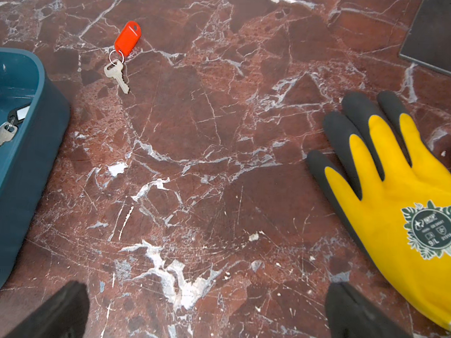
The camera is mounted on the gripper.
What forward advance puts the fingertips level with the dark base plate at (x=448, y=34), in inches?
About 9.8 in

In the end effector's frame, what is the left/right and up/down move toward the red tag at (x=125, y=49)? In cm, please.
10.7 cm left, 4.8 cm up

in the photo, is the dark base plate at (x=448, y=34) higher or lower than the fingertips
Higher

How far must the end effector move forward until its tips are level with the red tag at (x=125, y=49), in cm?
About 28.4 cm

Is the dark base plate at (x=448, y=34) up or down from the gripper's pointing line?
Up

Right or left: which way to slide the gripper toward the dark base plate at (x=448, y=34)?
Right

